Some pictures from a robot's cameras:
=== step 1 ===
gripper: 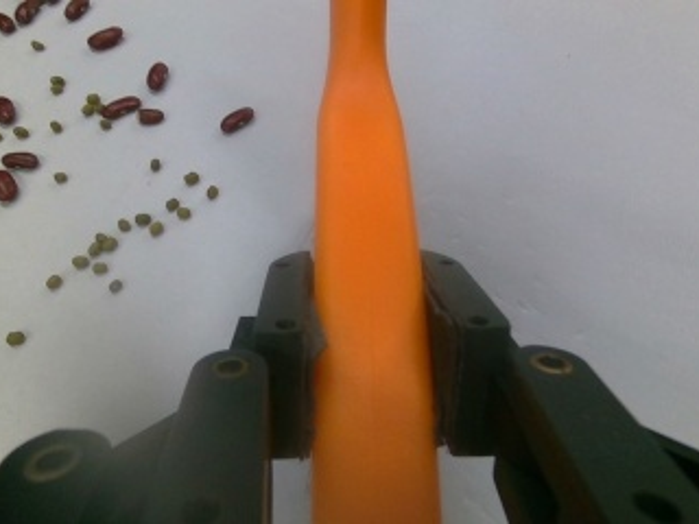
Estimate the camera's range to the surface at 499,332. Roughly 75 mm.
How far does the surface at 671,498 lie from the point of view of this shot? 47 mm or so.
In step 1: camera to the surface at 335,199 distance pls Its depth is about 94 mm.
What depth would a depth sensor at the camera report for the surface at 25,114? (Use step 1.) Approximately 200 mm.
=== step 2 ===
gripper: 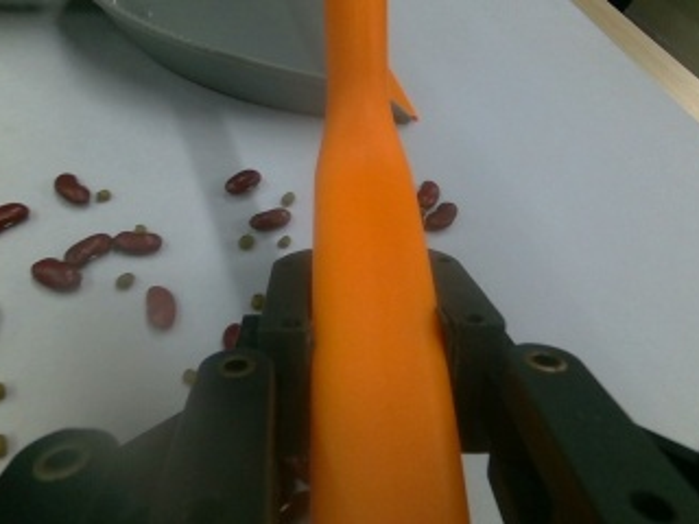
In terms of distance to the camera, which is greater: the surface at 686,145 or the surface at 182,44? That would be the surface at 686,145.
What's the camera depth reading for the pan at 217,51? About 177 mm from the camera.
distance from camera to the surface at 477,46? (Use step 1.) 232 mm or so.
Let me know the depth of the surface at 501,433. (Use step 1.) 73 mm, roughly.
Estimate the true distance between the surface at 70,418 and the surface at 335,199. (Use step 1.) Straight line: 115 mm.
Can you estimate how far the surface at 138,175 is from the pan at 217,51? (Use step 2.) 56 mm or so.
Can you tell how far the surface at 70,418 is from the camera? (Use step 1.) Around 143 mm.
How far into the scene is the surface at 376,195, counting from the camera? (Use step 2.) It's roughly 78 mm from the lens.
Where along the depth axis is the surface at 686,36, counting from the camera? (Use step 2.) Depth: 1210 mm.
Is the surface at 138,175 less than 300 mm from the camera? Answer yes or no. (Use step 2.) yes
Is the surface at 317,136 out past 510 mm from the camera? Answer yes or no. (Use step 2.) no
